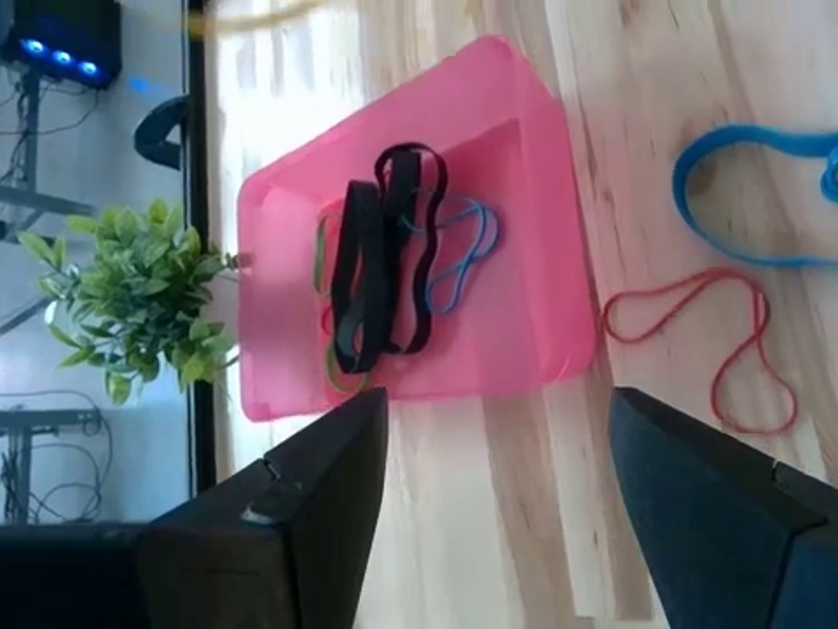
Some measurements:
In a 1x2 grid whose cells are indexed by increasing x, which cell contains the green potted plant, column 1 or column 0?

Column 0.

If the photo were flipped vertically, which side would the green potted plant be on, left or right?

Left.

